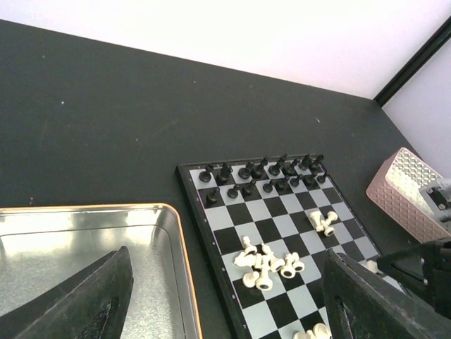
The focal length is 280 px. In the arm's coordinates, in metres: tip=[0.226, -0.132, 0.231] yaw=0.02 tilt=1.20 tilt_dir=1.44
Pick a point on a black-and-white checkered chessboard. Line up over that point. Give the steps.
Black-and-white checkered chessboard: pixel (273, 218)
Where the gripper would land: below the image
Gap right in the image ≈ 0.146 m
Gap up in the image ≈ 0.174 m
Image right, in the arm's axes = (cos(yaw), sin(yaw)) = (cos(0.02), sin(0.02)) = (1.000, 0.020)
Image up, in the arm's axes = (-sin(yaw), cos(yaw)) = (-0.020, 1.000)
Move = gap right × image right + gap up × image up = 0.146 × (1.000, 0.020) + 0.174 × (-0.020, 1.000) = (0.143, 0.177) m
Goal = tip + move = (0.226, -0.132) + (0.143, 0.177) = (0.369, 0.045) m
Distance to move = √(0.143² + 0.177²) = 0.228 m
Lined up already (within 0.02 m)? 0.228 ≥ 0.02, so no
